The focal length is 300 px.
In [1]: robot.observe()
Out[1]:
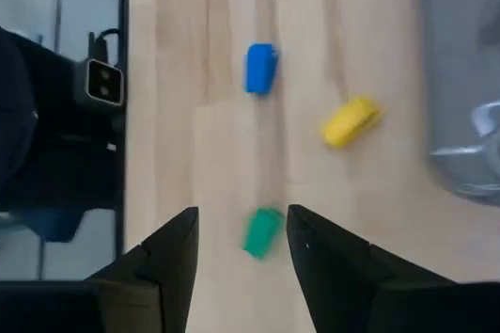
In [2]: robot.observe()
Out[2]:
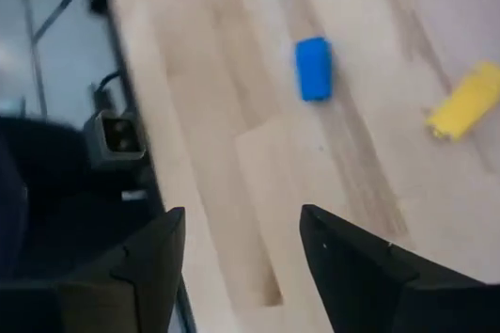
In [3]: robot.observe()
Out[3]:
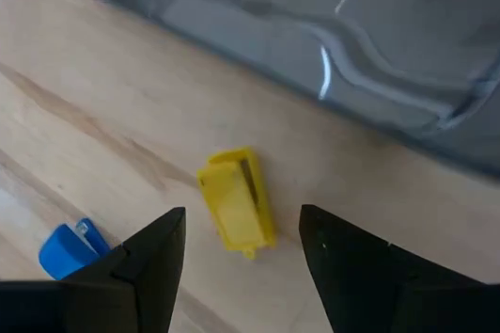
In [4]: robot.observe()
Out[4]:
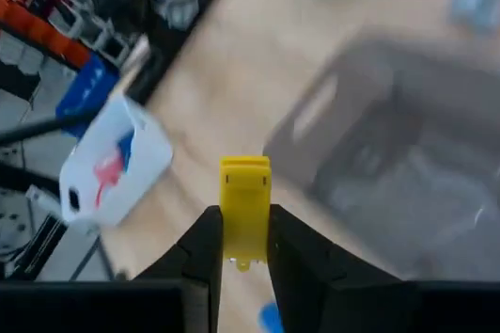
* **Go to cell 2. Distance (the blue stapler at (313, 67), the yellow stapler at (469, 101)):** 3 inches
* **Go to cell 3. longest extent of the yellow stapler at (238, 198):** 2 inches
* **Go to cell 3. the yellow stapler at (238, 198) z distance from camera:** 4 inches
